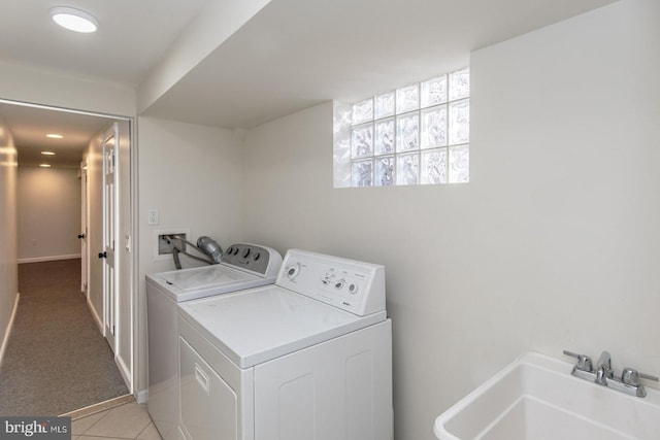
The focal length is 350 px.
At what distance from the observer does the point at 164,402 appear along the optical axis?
1.93 metres

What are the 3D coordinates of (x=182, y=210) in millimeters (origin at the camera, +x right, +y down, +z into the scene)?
(-1051, -66, 2510)

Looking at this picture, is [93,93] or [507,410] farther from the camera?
[93,93]

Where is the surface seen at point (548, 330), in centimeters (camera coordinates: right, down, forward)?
(72, 37, 117)

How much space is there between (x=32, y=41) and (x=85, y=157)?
11.6 ft

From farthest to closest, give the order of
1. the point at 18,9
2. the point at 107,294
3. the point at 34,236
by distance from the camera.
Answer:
the point at 34,236 → the point at 107,294 → the point at 18,9

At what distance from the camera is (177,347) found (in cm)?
169

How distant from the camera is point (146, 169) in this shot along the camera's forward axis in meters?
2.33

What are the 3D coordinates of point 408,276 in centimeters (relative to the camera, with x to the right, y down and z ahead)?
(36, 26, 161)

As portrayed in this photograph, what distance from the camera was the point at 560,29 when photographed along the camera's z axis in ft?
3.67

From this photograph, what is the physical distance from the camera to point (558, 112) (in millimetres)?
1132

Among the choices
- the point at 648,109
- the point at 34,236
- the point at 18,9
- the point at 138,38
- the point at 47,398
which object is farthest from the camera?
the point at 34,236

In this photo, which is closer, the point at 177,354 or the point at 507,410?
the point at 507,410

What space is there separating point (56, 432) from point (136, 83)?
212 centimetres

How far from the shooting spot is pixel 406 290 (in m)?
1.62

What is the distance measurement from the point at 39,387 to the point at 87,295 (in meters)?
2.44

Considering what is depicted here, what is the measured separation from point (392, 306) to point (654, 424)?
3.12ft

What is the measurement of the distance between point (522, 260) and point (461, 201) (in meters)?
0.31

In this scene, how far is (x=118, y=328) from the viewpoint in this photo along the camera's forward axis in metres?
2.82

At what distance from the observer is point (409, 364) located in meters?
1.62

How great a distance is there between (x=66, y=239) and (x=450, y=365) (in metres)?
8.79

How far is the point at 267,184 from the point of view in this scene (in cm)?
254
